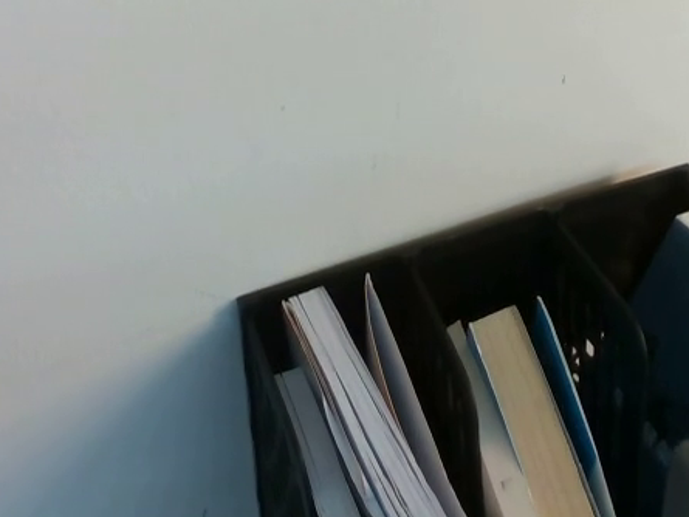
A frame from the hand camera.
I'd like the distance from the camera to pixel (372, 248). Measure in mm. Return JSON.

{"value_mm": 467}

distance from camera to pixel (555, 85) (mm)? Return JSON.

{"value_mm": 449}

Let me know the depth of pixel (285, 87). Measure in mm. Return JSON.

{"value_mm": 369}

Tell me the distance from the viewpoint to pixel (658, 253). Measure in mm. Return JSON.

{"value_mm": 537}

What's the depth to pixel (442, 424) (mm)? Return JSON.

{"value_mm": 438}

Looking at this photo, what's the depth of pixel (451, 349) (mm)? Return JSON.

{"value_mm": 427}

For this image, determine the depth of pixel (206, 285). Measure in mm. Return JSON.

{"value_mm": 425}

